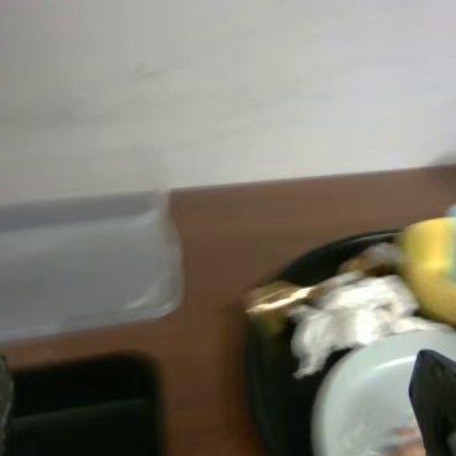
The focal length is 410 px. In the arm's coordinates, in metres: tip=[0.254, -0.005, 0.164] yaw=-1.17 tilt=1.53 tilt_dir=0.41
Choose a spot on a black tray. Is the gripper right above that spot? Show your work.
Black tray: at (280, 394)
Spot straight below the gripper: below the image
Gap right in the image ≈ 0.037 m
Gap up in the image ≈ 0.133 m
Image right, in the arm's axes = (cos(yaw), sin(yaw)) = (cos(-1.17), sin(-1.17)) = (0.390, -0.921)
Image up, in the arm's axes = (-sin(yaw), cos(yaw)) = (0.921, 0.390)
Move = gap right × image right + gap up × image up = 0.037 × (0.390, -0.921) + 0.133 × (0.921, 0.390) = (0.137, 0.018) m
Target = tip + move = (0.254, -0.005) + (0.137, 0.018) = (0.391, 0.013) m
Length of the move = √(0.137² + 0.018²) = 0.138 m
Lined up (within 0.02 m)? 0.138 ≥ 0.02, so no
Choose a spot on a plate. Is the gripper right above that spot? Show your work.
Plate: at (361, 409)
Spot straight below the gripper: below the image
Gap right in the image ≈ 0.087 m
Gap up in the image ≈ 0.112 m
Image right, in the arm's axes = (cos(yaw), sin(yaw)) = (cos(-1.17), sin(-1.17)) = (0.390, -0.921)
Image up, in the arm's axes = (-sin(yaw), cos(yaw)) = (0.921, 0.390)
Move = gap right × image right + gap up × image up = 0.087 × (0.390, -0.921) + 0.112 × (0.921, 0.390) = (0.137, -0.036) m
Target = tip + move = (0.254, -0.005) + (0.137, -0.036) = (0.391, -0.041) m
Length of the move = √(0.137² + (-0.036)²) = 0.142 m
Lined up (within 0.02 m)? 0.142 ≥ 0.02, so no
